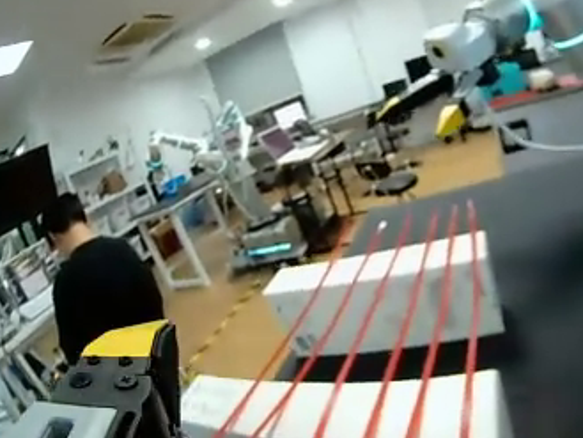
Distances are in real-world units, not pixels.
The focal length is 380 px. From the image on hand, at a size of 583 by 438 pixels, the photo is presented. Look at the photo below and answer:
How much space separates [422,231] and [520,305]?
0.34 meters

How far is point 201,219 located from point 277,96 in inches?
88.33

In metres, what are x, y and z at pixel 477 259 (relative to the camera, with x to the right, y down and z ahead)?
(0.182, 0.045, 0.342)

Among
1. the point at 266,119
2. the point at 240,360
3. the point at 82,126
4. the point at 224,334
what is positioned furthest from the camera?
the point at 266,119

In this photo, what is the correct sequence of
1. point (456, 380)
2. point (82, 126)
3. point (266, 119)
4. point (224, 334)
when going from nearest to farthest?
point (456, 380), point (224, 334), point (82, 126), point (266, 119)

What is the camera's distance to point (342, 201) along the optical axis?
3.99 meters

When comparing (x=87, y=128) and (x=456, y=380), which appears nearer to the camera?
(x=456, y=380)

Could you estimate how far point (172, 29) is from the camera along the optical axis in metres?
4.09

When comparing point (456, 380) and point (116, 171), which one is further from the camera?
point (116, 171)

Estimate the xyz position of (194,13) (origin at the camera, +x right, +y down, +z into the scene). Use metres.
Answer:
(-1.297, -2.315, 3.885)

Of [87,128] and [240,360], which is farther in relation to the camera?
[87,128]

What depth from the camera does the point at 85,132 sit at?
14.427 ft

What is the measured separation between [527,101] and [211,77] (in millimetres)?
5699

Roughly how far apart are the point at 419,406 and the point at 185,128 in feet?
19.97

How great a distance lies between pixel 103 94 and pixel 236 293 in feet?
11.72

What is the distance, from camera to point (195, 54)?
5.43 metres

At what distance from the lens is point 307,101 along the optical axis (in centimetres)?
553.0

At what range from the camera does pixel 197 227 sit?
5.64m

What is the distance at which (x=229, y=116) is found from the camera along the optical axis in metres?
3.60

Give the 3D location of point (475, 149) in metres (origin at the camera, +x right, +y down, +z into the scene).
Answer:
(2.062, -0.764, 3.817)

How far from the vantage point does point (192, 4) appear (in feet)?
11.78

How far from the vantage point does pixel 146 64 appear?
4814 millimetres

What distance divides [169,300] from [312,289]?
3.24 m
